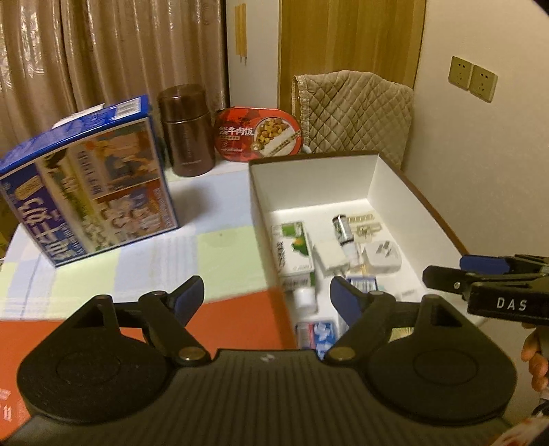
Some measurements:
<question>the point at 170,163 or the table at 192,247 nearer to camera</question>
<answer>The nearer one is the table at 192,247.</answer>
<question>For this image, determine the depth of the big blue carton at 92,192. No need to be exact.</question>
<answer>Roughly 317 mm from the viewpoint.</answer>
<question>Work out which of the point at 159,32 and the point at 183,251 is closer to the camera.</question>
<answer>I'd say the point at 183,251.</answer>
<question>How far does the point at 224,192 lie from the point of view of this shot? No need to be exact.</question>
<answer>517 mm, roughly.</answer>
